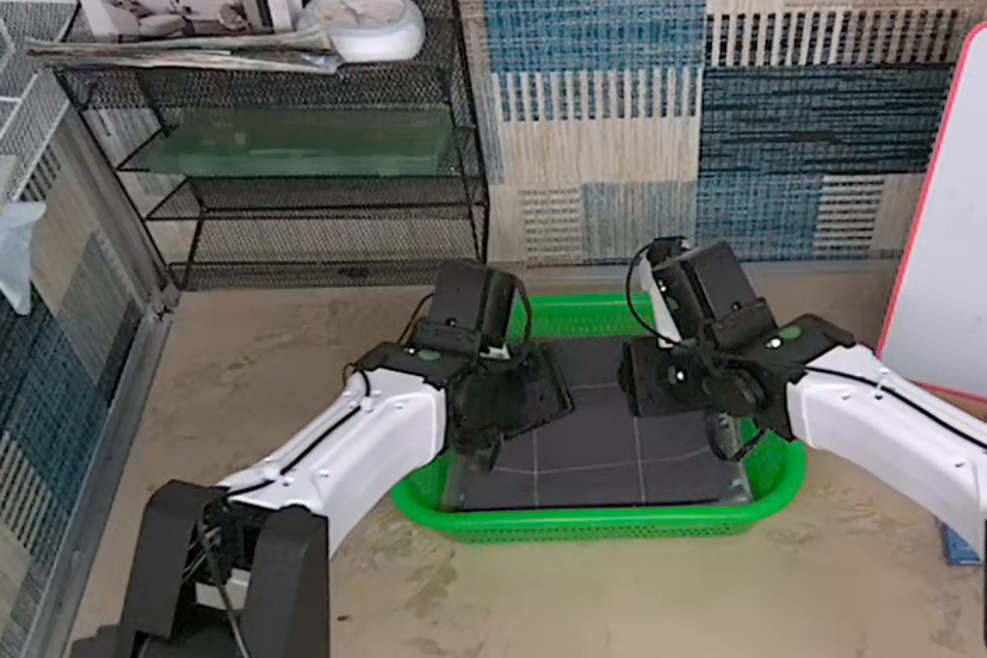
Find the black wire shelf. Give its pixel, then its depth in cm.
(365, 174), 94.8 cm
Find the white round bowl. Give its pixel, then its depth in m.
(363, 25), 0.911 m
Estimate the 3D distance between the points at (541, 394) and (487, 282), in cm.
13.5
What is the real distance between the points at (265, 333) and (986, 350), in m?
0.765
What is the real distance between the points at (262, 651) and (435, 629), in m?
0.445
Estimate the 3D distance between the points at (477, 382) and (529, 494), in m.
0.249
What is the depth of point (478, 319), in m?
0.791
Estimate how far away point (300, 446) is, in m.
0.609
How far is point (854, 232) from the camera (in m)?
1.242
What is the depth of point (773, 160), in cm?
116.4
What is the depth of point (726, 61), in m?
1.065
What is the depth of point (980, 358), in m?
1.019
